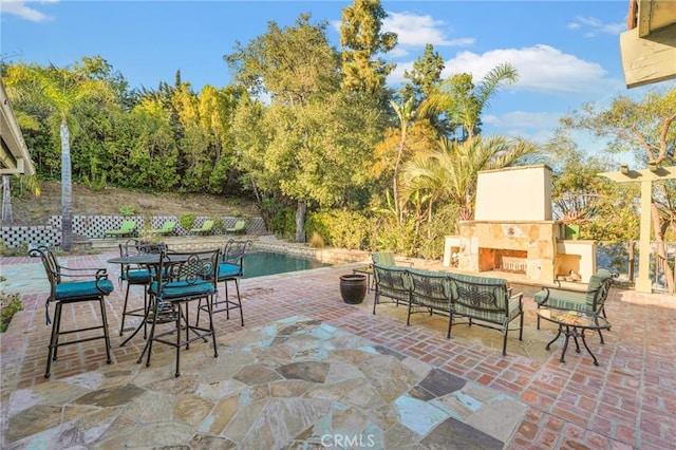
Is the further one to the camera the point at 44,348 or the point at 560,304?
the point at 560,304

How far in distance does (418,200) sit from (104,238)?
45.1 feet

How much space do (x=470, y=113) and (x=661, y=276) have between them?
21.4 feet

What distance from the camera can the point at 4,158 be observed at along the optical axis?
4180 millimetres

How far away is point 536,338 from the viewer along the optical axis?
12.5 ft

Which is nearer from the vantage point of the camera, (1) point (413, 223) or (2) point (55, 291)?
(2) point (55, 291)

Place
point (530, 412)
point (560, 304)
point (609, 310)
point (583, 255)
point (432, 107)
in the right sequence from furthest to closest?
point (432, 107) → point (583, 255) → point (609, 310) → point (560, 304) → point (530, 412)

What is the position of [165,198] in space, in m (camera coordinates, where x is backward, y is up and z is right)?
(-18.47, 1.58, -10.10)

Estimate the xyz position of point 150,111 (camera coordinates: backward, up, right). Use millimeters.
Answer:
(-20266, 7287, -12032)

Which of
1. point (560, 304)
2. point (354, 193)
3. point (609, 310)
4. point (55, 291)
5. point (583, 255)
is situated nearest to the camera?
point (55, 291)

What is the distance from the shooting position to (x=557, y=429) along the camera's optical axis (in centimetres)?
213

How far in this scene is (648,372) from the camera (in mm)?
2949

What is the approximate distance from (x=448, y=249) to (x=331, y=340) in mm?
6043

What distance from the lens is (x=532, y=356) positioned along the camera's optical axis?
3.29 metres

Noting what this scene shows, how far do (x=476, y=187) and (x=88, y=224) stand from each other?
16.0 meters

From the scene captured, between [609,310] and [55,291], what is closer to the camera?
[55,291]

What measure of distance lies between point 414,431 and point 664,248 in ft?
27.2

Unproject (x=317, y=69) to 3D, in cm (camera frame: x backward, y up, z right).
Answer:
(-1292, 638, -84)

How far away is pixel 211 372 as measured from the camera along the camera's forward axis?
2.86 meters

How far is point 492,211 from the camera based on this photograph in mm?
7777

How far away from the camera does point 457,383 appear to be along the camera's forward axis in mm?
2699

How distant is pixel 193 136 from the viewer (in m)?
19.4

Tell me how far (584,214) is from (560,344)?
6.63 meters
